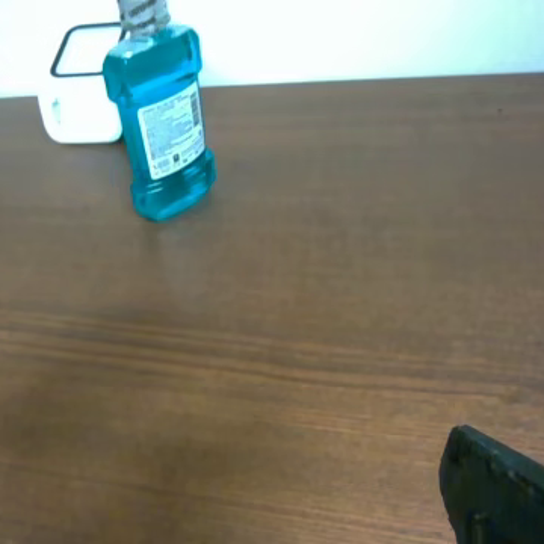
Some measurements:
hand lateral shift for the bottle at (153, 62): Left 3.4 centimeters
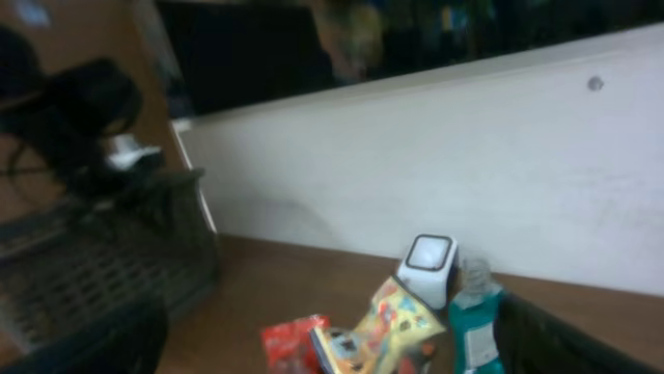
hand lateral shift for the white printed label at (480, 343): Right 18.4 centimeters
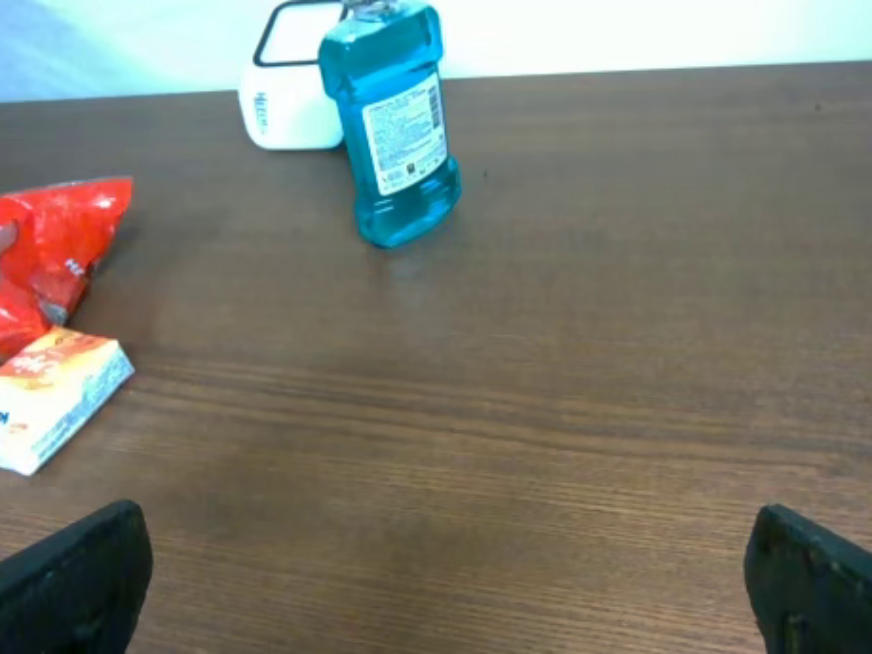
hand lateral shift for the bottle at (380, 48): Left 3.6 centimeters
